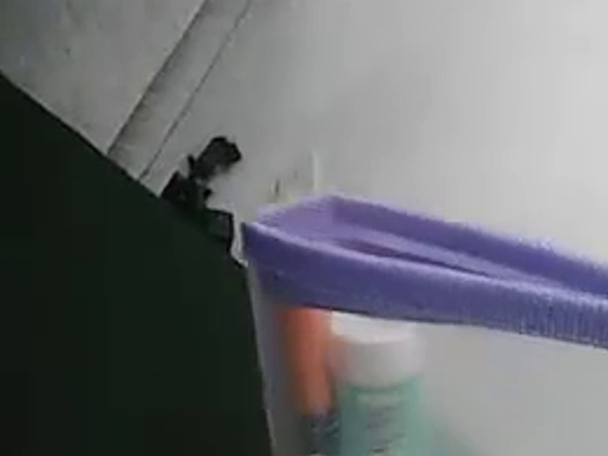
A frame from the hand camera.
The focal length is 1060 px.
does pixel (73, 45) sit closer to the lens than pixel (496, 83) does
1. Yes
2. No
Answer: 1
Tell me the distance between the camera and pixel (36, 118).
1. 75 cm
2. 126 cm
3. 44 cm
4. 211 cm
Answer: 3
Which has the larger depth value, pixel (323, 104) or pixel (494, 59)?
1. pixel (494, 59)
2. pixel (323, 104)
Answer: 2
Depth of pixel (494, 101) from the viewer?
1. 13 cm
2. 64 cm
3. 29 cm
4. 141 cm
Answer: 4
Please verify whether the lens is less than 100 cm from pixel (424, 155).
1. Yes
2. No
Answer: 2
I'd like to know the distance between pixel (494, 101) and pixel (496, 83).
1. 6 cm
2. 3 cm
Answer: 2
